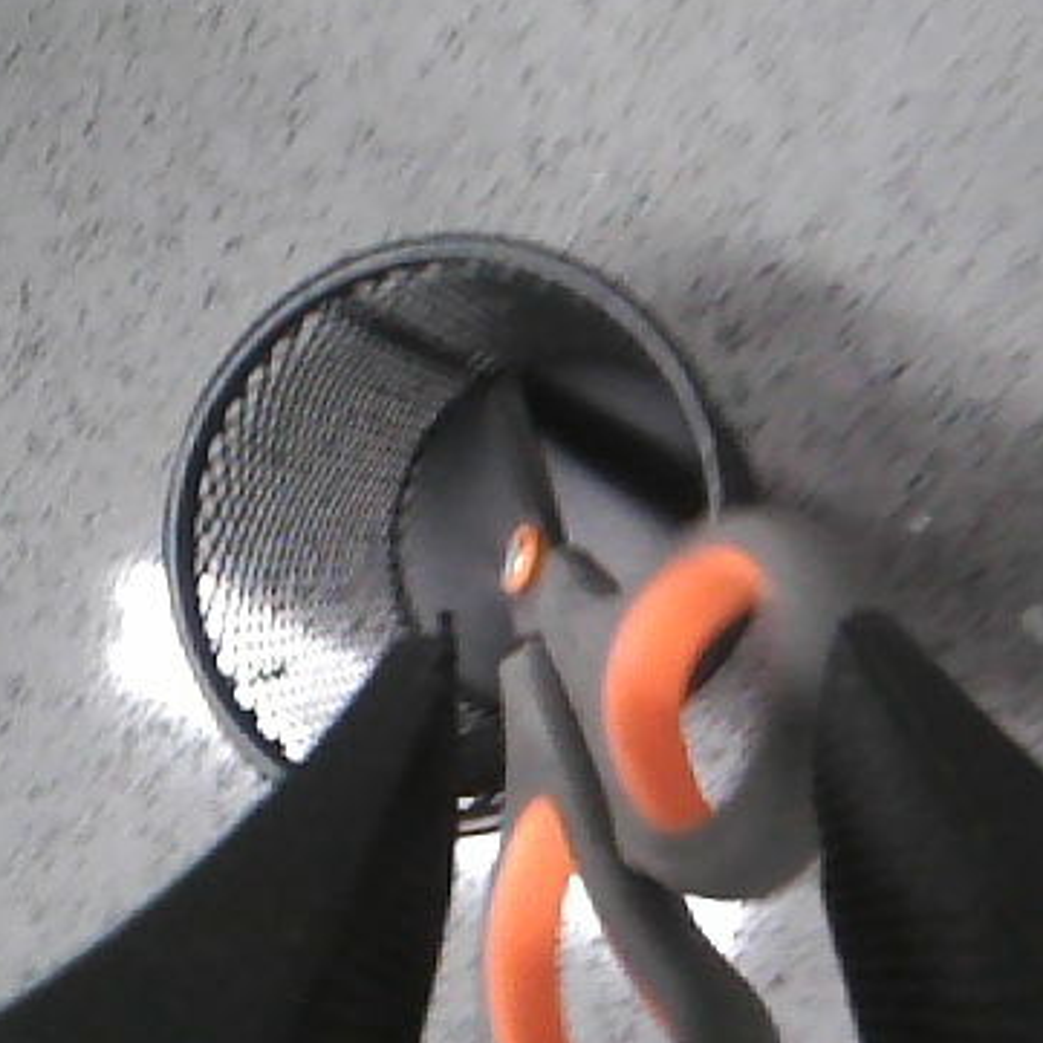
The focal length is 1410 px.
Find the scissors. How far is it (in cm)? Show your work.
Position in the image: (605, 668)
Edge pixels: (651, 1011), (676, 544)
Apparent span = √((676 − 651)² + (1011 − 544)²) = 468 px
True span ≈ 4.7 cm
Distance = focal length × true span ÷ apparent span = 1410 × 4.7 ÷ 468 = 14.2 cm
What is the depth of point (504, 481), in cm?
30.9
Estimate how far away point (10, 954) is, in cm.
31.2
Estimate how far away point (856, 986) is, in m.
0.114
